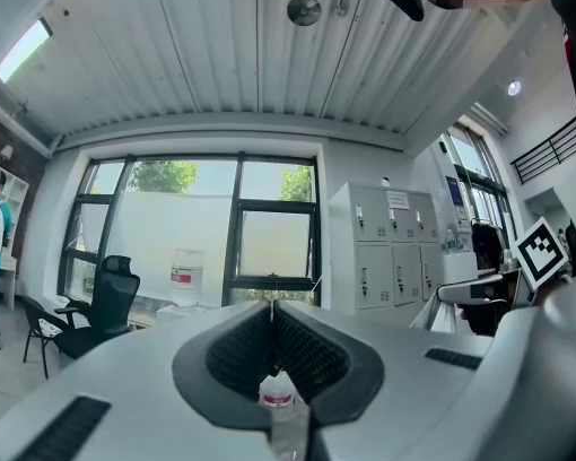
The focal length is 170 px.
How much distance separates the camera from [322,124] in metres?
1.935

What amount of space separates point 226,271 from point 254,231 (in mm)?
601

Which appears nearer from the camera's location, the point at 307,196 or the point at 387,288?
the point at 387,288

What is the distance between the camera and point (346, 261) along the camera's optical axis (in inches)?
51.97

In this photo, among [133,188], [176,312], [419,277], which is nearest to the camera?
[176,312]

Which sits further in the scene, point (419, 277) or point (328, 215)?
point (328, 215)

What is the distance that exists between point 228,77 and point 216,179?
1.249 m

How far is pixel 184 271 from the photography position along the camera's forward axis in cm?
115.8

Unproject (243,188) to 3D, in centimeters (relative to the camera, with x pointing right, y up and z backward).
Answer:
(-57.1, 54.5, -210.0)

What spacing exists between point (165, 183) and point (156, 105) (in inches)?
42.31

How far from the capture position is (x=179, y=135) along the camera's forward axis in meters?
1.758

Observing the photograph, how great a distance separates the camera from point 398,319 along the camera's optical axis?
114.3 cm

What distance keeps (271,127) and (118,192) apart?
240.3 cm

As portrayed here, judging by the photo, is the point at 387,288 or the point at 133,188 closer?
the point at 387,288

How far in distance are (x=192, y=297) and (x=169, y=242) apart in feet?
3.402

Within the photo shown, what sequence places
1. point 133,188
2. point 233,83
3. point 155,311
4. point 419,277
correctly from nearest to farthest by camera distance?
point 419,277 < point 233,83 < point 155,311 < point 133,188

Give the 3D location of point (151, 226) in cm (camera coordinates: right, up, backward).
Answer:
(-177.0, 2.8, -184.2)

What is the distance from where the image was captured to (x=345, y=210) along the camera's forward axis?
4.488 feet

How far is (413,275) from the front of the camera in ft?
4.072

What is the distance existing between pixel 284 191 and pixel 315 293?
4.259ft

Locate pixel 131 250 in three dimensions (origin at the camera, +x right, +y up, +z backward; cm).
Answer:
(-204.4, -29.8, -173.3)

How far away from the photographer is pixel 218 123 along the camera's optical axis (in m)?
1.730

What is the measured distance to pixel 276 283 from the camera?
71.30 inches
